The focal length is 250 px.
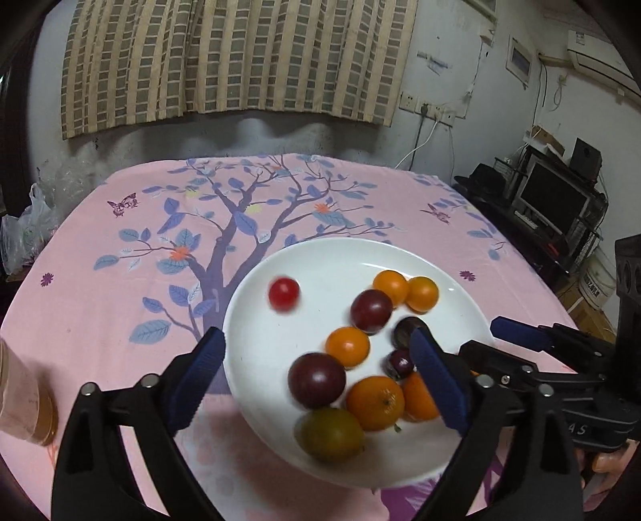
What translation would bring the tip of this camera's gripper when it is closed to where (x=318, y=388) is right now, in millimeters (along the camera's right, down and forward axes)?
(1, 45, 13)

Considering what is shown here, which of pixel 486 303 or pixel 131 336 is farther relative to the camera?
pixel 486 303

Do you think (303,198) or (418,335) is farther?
(303,198)

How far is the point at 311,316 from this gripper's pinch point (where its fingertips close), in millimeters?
100

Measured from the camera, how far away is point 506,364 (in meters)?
0.098

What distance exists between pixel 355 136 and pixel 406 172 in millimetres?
463

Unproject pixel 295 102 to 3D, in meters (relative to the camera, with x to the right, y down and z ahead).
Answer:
(-0.078, -0.587, 0.756)

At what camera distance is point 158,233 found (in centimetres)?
28.6

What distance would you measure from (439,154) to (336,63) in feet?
2.292

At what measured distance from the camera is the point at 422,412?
0.141 metres

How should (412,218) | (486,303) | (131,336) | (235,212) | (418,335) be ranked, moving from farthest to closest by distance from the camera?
(412,218) → (235,212) → (486,303) → (131,336) → (418,335)

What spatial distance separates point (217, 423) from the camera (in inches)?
5.63

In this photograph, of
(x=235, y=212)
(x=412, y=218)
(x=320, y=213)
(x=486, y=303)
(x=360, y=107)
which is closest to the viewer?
(x=486, y=303)

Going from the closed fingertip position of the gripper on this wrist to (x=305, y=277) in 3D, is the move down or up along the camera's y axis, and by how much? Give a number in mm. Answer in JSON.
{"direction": "up", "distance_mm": 21}

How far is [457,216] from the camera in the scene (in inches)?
18.80

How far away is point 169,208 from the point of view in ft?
1.076

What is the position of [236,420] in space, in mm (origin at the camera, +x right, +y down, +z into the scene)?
(-59, 115, 148)

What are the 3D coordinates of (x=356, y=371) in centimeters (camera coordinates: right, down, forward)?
(3.4, 9.0, 19.3)

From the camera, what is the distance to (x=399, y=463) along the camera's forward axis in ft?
0.406

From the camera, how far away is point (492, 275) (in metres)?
0.328

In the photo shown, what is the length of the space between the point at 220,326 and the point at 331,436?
13.7 centimetres

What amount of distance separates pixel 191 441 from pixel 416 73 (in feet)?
4.261

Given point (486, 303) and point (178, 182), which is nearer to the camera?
point (486, 303)

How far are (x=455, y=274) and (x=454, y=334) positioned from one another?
12.3 cm

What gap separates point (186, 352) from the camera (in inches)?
7.16

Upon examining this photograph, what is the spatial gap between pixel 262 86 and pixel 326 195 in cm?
64.2

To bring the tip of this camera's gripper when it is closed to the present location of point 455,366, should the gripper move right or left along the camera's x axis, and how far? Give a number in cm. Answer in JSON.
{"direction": "right", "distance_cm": 5.1}
